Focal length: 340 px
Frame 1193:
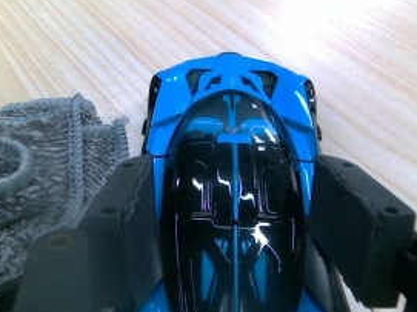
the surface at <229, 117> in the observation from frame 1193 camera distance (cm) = 11
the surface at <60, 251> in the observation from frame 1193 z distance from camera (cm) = 6
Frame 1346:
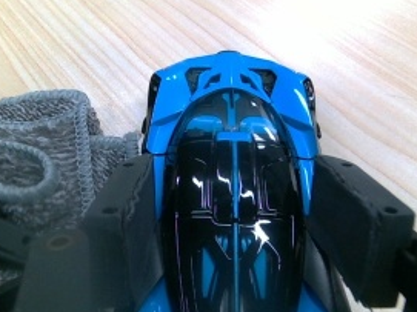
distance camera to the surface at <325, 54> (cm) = 18
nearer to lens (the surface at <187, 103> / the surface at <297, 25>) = surface at <187, 103>
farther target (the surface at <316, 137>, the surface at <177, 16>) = surface at <177, 16>
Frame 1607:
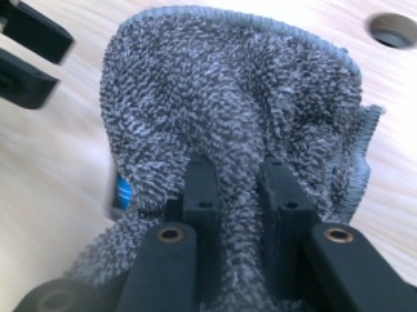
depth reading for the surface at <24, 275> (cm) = 20
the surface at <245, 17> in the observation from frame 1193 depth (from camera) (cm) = 20
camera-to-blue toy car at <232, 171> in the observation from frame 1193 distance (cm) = 9
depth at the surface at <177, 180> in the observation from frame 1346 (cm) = 9
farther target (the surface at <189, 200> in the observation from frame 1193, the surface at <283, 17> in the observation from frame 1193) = surface at <283, 17> in the observation from frame 1193
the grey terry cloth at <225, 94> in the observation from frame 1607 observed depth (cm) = 12
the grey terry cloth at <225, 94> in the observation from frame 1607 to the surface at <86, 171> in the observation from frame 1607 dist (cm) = 15
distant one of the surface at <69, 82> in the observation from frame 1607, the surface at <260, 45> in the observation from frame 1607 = surface at <69, 82> in the observation from frame 1607
